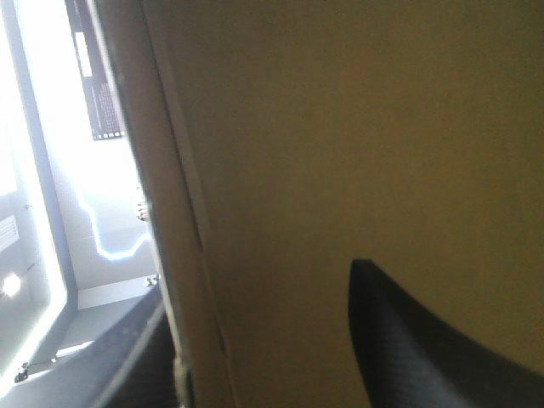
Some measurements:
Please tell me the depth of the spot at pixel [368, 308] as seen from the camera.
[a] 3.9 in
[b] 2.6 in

a

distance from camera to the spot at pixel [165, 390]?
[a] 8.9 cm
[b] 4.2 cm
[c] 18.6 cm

a

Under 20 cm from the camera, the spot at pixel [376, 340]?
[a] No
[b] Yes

b

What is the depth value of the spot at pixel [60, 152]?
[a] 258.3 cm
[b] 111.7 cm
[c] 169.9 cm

a

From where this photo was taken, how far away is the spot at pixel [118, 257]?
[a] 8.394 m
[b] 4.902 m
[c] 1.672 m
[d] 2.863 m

d

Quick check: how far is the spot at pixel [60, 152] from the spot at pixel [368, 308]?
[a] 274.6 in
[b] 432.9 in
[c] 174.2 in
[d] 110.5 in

d

